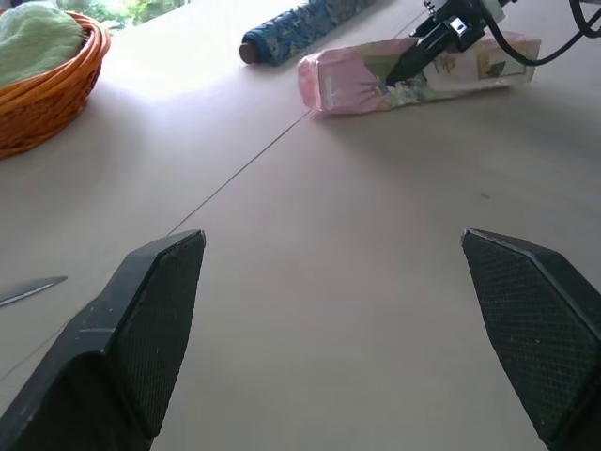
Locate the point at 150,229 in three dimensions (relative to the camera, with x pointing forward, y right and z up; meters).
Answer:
(0.297, -0.120, -0.002)

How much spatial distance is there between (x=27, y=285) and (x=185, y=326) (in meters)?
0.246

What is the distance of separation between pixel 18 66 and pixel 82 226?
0.741 feet

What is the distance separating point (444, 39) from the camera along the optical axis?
0.354 metres

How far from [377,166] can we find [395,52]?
5.23 inches

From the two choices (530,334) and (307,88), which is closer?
(530,334)

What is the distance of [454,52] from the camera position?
14.97 inches

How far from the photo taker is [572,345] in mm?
61

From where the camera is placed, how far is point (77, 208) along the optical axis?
1.039ft

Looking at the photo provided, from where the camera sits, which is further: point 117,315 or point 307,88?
point 307,88

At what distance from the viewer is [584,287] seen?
65mm

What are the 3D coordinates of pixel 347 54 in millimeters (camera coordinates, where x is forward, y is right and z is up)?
(375, 48, 175)

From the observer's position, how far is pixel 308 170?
13.42 inches

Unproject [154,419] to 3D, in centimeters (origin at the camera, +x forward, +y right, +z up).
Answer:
(6.8, -2.7, -3.6)

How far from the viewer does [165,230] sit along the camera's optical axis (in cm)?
29.5

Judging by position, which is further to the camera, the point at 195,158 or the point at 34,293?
the point at 195,158

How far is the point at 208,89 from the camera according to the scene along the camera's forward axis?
45.3 cm

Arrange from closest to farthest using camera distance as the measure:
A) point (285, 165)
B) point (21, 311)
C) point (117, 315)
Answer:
point (117, 315)
point (21, 311)
point (285, 165)

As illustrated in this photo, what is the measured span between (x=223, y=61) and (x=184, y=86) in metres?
0.078

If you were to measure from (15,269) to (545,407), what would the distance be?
0.329 meters

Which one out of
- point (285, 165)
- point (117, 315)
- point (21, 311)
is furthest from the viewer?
point (285, 165)

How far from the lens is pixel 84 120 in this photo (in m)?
0.413
